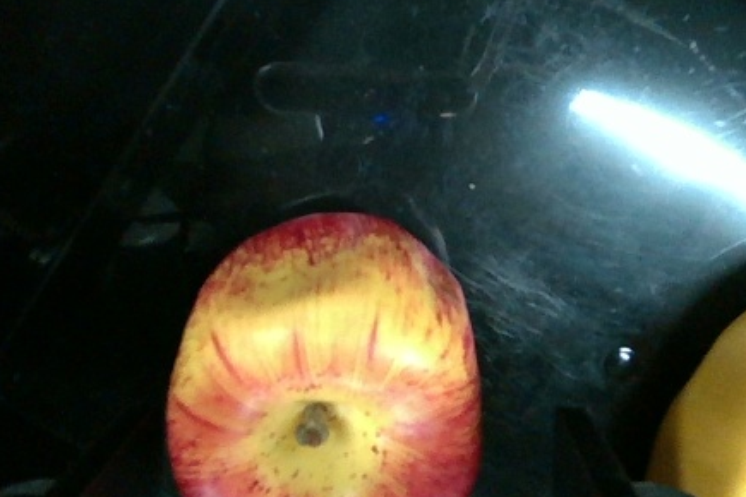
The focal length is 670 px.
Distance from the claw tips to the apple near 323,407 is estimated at 45 millimeters.
